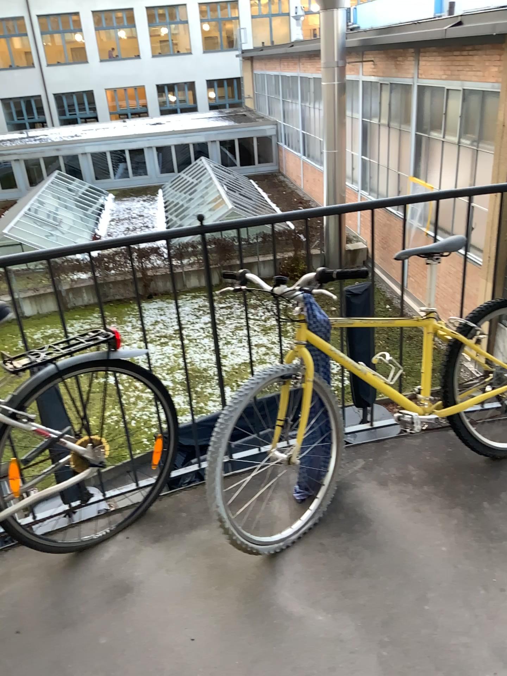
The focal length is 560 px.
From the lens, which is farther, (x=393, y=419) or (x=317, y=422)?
(x=393, y=419)

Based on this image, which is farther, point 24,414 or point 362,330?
point 362,330

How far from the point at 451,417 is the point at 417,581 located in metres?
0.65

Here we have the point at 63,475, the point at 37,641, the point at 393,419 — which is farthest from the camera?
the point at 393,419

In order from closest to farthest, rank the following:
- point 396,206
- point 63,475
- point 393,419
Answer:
point 63,475
point 396,206
point 393,419

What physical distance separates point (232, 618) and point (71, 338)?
39.6 inches

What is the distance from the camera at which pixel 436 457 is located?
7.42 feet

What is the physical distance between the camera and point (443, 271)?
7.32ft

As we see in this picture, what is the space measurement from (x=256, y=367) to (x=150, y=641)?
904 mm

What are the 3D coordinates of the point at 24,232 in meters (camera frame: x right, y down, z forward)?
(-0.75, -0.32, 1.85)

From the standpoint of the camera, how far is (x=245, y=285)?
1947mm

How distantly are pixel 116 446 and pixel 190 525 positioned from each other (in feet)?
1.28

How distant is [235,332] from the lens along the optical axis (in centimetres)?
208

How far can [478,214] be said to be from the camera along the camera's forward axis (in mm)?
2131

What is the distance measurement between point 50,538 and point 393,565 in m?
1.18

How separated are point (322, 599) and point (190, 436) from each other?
78cm

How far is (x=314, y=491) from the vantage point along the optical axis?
214 cm

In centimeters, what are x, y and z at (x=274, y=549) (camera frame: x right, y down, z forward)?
(7, 72, 186)

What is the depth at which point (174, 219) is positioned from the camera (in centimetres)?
195

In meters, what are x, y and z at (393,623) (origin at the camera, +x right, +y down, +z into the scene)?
(0.41, 0.85, 1.63)

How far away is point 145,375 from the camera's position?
197 centimetres

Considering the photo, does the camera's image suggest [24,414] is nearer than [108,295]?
Yes

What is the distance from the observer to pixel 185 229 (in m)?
1.90
